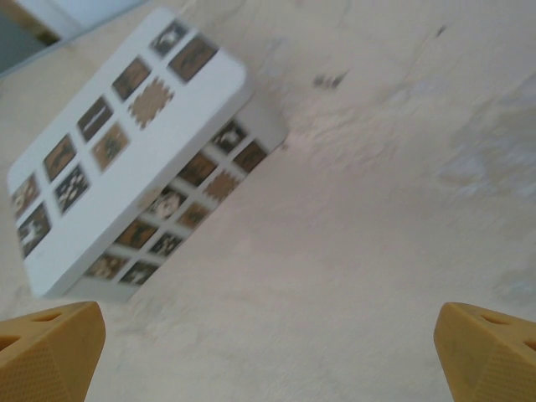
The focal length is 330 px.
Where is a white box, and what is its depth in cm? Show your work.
Position in the image: (170, 125)
Opposite edges: (27, 273), (234, 58)
Span in the image = √((234 − 27)² + (273 − 58)²) = 298 px
Actual span ≈ 24.3 cm
Distance from the camera = focal length × actual span / span in the image = 330 × 24.3 / 298 = 26.9 cm
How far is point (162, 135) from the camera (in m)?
0.254
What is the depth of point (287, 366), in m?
0.235
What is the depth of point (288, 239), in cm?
27.0
